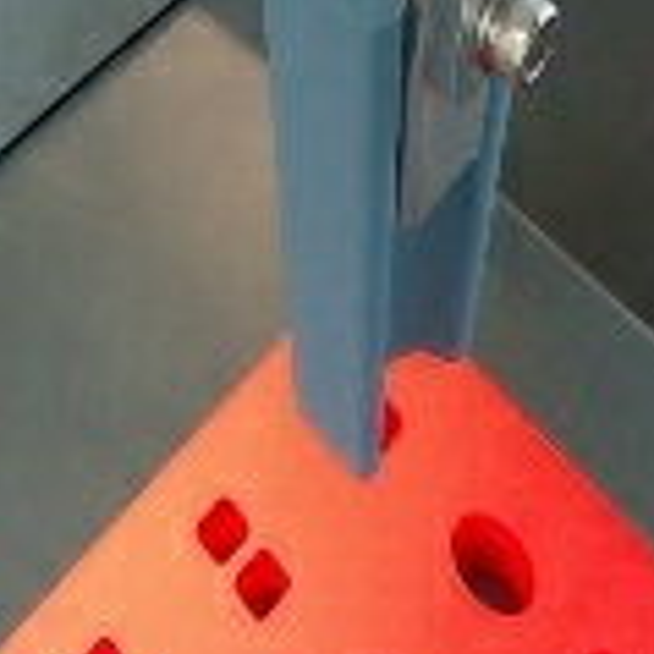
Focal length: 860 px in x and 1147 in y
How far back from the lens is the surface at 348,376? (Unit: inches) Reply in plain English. It's about 6.5 inches away.
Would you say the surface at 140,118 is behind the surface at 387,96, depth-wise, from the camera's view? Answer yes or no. Yes
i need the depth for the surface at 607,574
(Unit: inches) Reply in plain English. Roughly 13.5 inches from the viewpoint.
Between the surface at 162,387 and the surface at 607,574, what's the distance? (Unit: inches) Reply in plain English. The distance is about 9.0 inches.
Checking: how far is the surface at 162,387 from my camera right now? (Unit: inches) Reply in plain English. Close to 17.6 inches.
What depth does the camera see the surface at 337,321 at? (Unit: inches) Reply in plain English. Approximately 6.2 inches.
